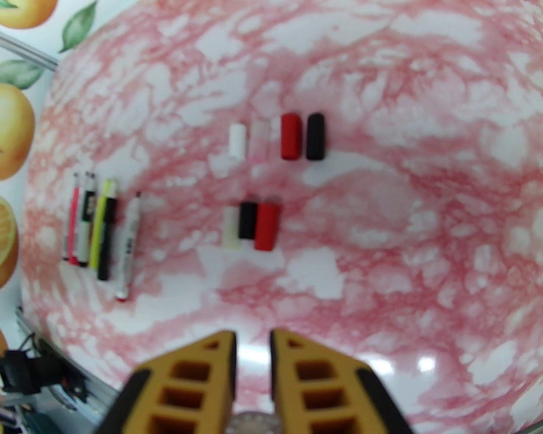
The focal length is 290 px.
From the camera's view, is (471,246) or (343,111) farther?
(343,111)

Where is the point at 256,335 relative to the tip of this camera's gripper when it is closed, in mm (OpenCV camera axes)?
(-1, 64, 135)

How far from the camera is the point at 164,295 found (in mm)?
272

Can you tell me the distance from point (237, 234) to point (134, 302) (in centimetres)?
15.8

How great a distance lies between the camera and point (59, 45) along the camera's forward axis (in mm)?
543

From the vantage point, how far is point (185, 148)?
28.7cm

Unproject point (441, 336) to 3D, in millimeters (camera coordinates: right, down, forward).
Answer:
(143, 101, 161)

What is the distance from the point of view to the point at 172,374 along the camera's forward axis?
0.202ft

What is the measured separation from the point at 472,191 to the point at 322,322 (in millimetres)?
158

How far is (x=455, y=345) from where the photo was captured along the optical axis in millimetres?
153

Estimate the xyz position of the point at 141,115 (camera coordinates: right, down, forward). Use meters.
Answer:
(-0.145, -0.114, 0.330)

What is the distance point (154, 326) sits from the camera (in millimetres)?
273

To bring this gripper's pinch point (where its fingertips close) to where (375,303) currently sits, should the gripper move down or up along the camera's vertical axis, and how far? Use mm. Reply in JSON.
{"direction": "down", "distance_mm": 26}

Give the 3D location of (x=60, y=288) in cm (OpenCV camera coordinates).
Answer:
(-32.9, 14.3, 37.4)

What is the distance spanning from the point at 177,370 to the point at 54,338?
52.0 cm

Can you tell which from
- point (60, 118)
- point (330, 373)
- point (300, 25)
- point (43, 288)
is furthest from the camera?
point (60, 118)

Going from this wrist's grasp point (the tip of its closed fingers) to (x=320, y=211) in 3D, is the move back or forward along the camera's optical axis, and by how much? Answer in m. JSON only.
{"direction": "forward", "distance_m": 0.129}

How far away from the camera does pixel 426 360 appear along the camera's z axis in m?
0.161

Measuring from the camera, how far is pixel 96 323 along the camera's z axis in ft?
1.052

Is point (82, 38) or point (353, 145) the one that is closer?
point (353, 145)

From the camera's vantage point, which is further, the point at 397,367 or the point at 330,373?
the point at 397,367

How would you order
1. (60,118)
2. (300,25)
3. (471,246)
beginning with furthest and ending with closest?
(60,118), (300,25), (471,246)

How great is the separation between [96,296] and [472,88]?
490 mm

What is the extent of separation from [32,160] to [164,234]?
20.95 inches

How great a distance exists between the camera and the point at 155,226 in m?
0.290

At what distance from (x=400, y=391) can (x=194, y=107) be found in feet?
1.117

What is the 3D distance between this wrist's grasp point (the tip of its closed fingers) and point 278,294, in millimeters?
136
